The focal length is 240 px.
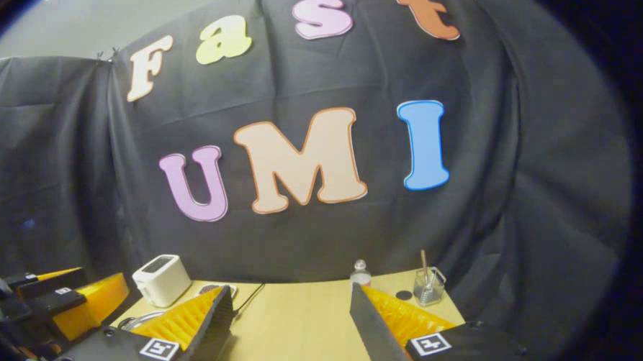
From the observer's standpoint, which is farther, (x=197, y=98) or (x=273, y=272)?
(x=273, y=272)

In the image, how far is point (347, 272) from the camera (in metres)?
0.78

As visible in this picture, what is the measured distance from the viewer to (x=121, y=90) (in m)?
0.61

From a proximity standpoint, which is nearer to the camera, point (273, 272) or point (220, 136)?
point (220, 136)

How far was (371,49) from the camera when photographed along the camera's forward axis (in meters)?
0.64

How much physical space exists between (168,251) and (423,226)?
3.235ft

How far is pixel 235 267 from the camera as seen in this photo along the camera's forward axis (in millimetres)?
768

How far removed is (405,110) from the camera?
67.9 cm

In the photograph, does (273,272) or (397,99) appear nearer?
(397,99)

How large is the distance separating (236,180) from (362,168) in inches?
15.71

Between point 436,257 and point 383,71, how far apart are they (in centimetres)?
77.3

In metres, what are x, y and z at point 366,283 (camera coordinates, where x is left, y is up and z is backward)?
(-0.138, -0.327, -0.590)

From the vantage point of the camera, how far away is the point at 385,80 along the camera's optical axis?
2.164 ft

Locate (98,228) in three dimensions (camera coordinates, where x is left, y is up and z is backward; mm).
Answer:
(942, -218, -621)

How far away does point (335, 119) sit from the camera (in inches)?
26.26

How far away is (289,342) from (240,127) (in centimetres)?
72.9

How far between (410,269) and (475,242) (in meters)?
0.31

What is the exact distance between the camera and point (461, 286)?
0.79m

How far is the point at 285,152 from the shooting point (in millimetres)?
673

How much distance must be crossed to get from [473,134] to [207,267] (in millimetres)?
1152

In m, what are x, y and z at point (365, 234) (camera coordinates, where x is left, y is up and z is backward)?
(-0.152, -0.202, -0.755)
